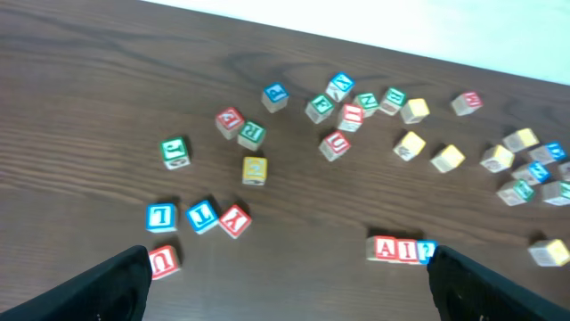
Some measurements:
(1) Which side edge, right or left, could the block near (549, 251) reach only after the longer sideways trip?
A. left
B. right
Solution: A.
(2) For a person standing opposite the camera and facing it, which side of the red-faced cube near (236, 219) is the block near (549, 251) on from their point of view, left or right?
A. right
B. left
Solution: B.
(3) If the items were listed from top to bottom as they appear in the image, would the red-faced cube near (236, 219) come before the yellow cube near (254, 163)?
A. no
B. yes
Solution: A.
(4) If y grows downward from the top of the photo, does the yellow cube near (254, 163) have a bigger y than the block near (549, 251)?
A. yes
B. no
Solution: B.
